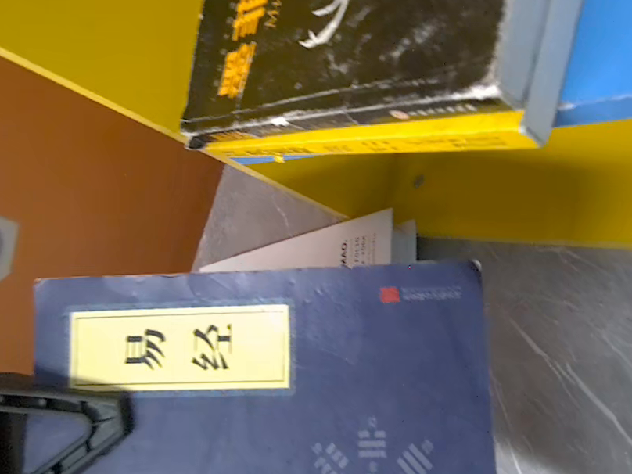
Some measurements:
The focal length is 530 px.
If the robot picked up the yellow label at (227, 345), it would carry it to the cover at (352, 16) by moving it to the right in the frame.
In image terms, the vertical direction the cover at (352, 16) must move to reach the yellow label is down.
